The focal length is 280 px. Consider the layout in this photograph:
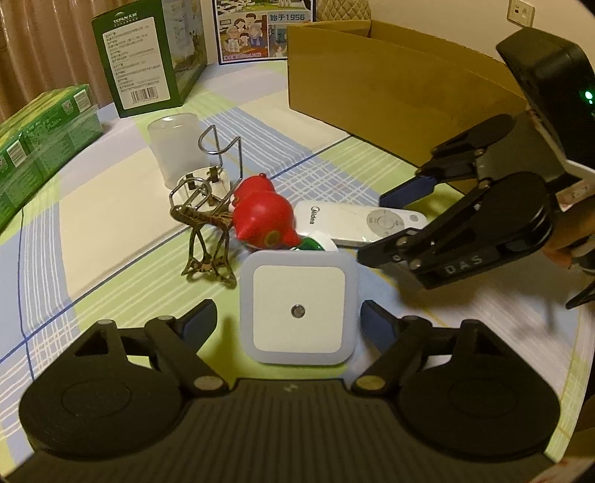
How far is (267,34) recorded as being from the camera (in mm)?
506

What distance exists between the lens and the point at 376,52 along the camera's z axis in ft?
0.758

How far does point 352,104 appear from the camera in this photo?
30.2cm

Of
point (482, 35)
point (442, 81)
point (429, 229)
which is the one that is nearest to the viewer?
point (429, 229)

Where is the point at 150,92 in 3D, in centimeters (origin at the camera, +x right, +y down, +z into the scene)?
(-23.2, -23.9, 37.4)

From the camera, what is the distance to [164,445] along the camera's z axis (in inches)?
1.48

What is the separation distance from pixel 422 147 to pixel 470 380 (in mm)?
273

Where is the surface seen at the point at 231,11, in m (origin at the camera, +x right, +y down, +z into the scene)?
(-0.129, -0.495, 0.453)

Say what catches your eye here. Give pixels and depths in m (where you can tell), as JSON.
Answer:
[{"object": "square white night light", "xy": [298, 310], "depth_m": 0.145}, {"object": "frosted cup", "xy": [179, 149], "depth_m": 0.236}, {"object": "bronze stand", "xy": [208, 242]}, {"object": "open cardboard box", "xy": [372, 86], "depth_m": 0.264}]

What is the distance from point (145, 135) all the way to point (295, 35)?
0.830 feet

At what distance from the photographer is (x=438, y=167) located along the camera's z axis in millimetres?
188

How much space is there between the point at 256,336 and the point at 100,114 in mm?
544

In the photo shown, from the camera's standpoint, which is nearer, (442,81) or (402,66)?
(442,81)

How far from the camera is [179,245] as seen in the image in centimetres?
22.6

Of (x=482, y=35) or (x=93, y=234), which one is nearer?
(x=93, y=234)

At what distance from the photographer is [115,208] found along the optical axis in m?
0.255

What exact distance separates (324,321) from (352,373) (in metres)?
0.047

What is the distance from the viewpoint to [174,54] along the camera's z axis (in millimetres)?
346
